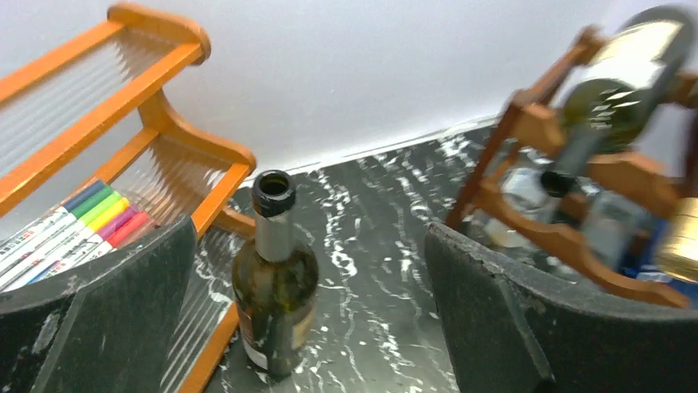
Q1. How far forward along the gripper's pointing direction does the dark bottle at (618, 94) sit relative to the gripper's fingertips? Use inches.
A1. 7.6 in

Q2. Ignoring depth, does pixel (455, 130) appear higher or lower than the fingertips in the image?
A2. higher

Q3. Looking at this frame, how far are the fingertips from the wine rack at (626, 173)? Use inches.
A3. 12.8 in

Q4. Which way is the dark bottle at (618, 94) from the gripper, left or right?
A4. right

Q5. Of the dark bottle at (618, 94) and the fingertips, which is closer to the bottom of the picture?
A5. the fingertips

